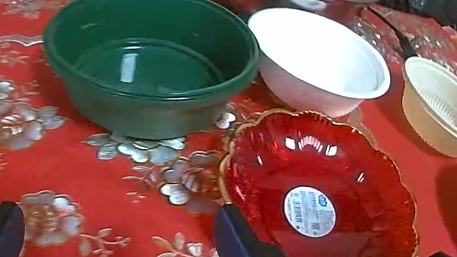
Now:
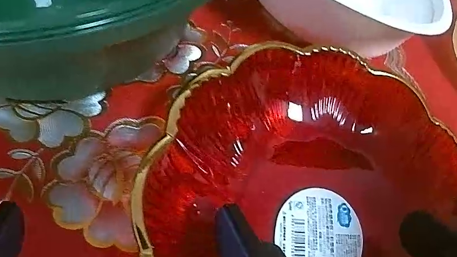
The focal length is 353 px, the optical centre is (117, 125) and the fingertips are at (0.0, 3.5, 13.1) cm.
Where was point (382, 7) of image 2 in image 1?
[348, 85]
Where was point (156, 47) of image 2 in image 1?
[212, 114]
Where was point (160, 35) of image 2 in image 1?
[214, 107]
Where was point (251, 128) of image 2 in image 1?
[267, 154]
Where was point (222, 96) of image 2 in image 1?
[252, 136]
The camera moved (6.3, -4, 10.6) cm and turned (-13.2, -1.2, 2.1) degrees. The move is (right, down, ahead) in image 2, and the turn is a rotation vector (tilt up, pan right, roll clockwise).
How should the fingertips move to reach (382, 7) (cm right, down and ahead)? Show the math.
Same point in image 1: (348, 85)
Lens distortion: too large to triangulate
Estimated depth ~ 17.9 cm
Right of the camera ~ 17.9 cm
Down from the camera ~ -8.0 cm
Offset = (right, down, depth) - fingertips = (17.9, -8.0, 17.9) - (0.0, 3.5, 13.1) = (17.9, -11.5, 4.8) cm
Between the fingers? no
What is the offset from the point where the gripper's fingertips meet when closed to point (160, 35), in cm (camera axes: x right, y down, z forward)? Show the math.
Same point in image 1: (214, 107)
Lens distortion: too large to triangulate
Estimated depth ~ 13.1 cm
Right of the camera = (x - centre x) * depth / focal length = (160 - 117) * 13.1 / 353 = 1.6 cm
Down from the camera = (y - centre y) * depth / focal length = (35 - 125) * 13.1 / 353 = -3.3 cm
Offset = (right, down, depth) - fingertips = (1.6, -3.3, 13.1) - (0.0, 3.5, 13.1) = (1.6, -6.8, 0.0) cm
Between the fingers? no
